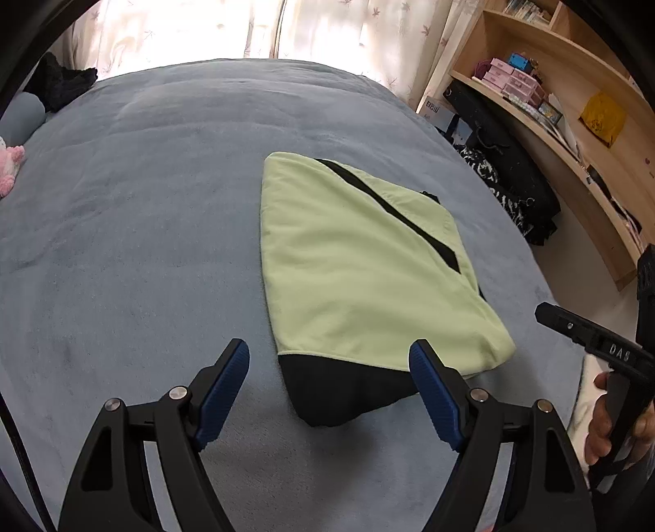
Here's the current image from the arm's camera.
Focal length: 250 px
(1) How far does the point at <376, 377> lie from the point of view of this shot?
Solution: 19 cm
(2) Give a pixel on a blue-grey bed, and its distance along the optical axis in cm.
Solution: <143, 225>, 24 cm
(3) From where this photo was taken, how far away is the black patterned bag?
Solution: 71 cm
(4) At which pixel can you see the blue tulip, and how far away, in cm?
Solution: can't see any blue tulip
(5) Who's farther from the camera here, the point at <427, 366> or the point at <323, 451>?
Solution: the point at <323, 451>
